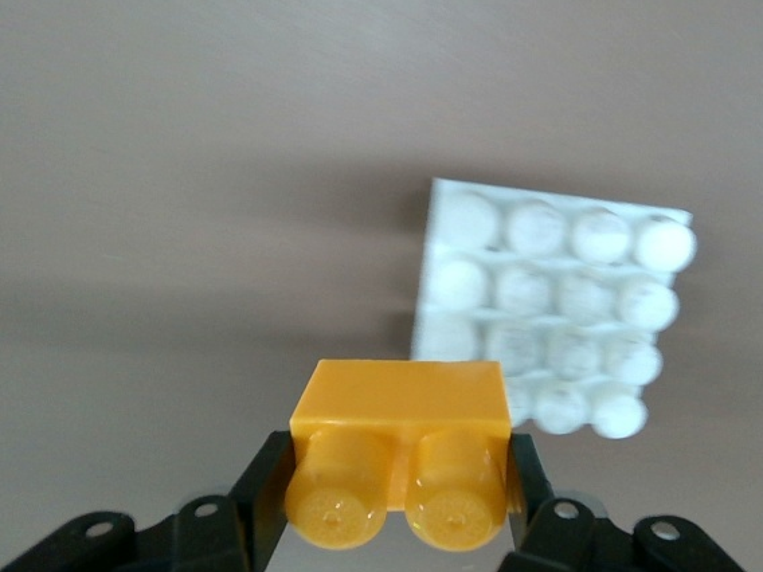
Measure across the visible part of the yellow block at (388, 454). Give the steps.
Real size ≈ 5.8 cm
Edges: (296, 453), (506, 456)
Size in pixels = √((506 − 296)² + (456 − 453)²) = 210 px
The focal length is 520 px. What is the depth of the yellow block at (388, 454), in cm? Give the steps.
Distance = focal length × real size ÷ size in pixels = 520 × 5.8 ÷ 210 = 14.4 cm
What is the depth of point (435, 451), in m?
0.137
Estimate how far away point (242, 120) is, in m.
0.244
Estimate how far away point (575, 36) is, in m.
0.241
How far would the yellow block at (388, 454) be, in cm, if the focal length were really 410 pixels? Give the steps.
Distance = focal length × real size ÷ size in pixels = 410 × 5.8 ÷ 210 = 11.3 cm
